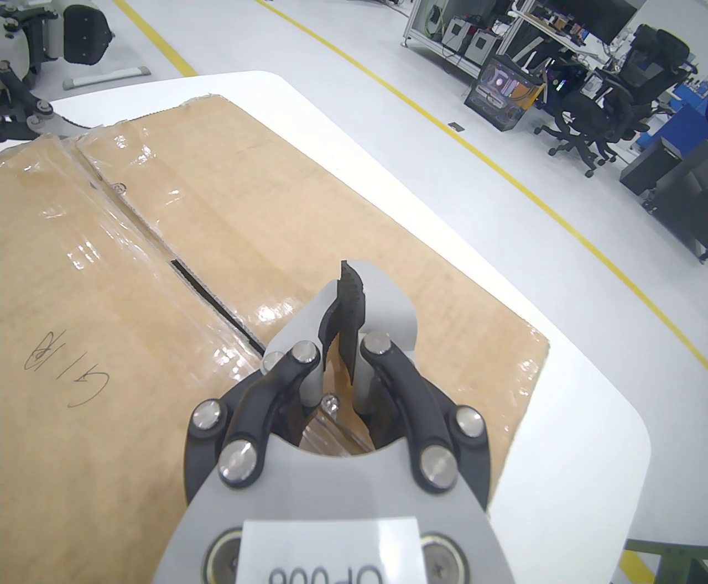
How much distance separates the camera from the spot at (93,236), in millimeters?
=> 125 millimeters
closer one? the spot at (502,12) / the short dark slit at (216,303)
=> the short dark slit at (216,303)
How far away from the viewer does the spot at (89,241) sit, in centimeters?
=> 12.4 centimeters
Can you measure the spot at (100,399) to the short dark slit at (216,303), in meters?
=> 0.055 meters
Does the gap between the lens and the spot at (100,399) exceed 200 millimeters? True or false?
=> false
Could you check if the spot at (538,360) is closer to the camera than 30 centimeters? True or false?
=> true
